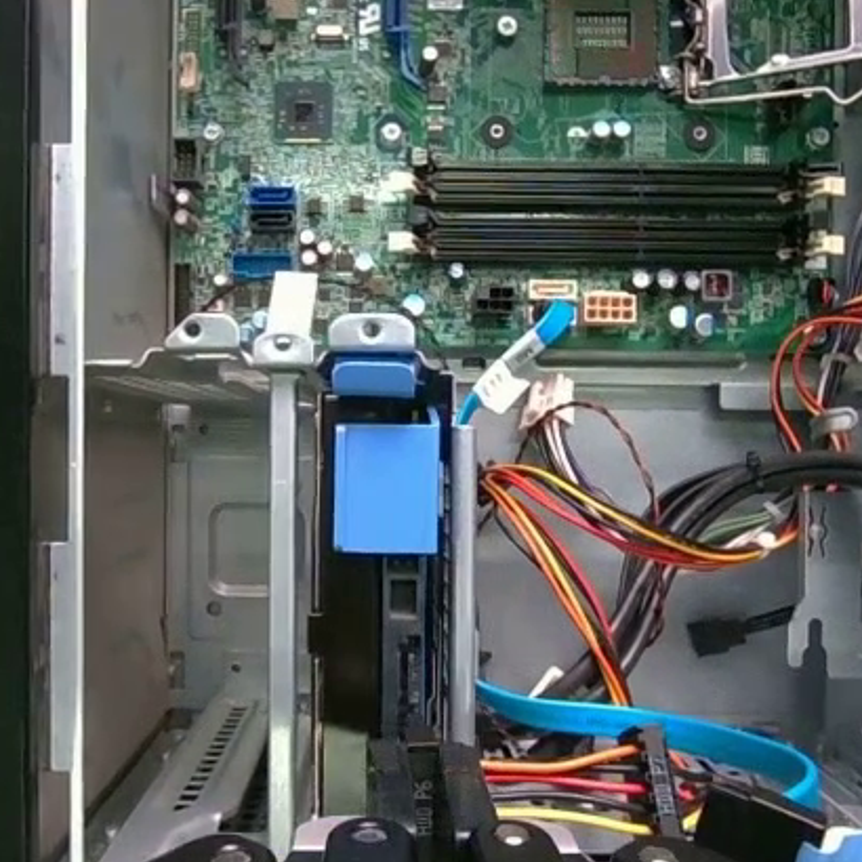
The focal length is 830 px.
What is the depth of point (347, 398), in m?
0.17
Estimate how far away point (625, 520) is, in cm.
24.6
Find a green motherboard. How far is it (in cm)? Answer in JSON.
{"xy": [524, 57], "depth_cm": 30.7}
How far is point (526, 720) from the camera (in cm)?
22.0
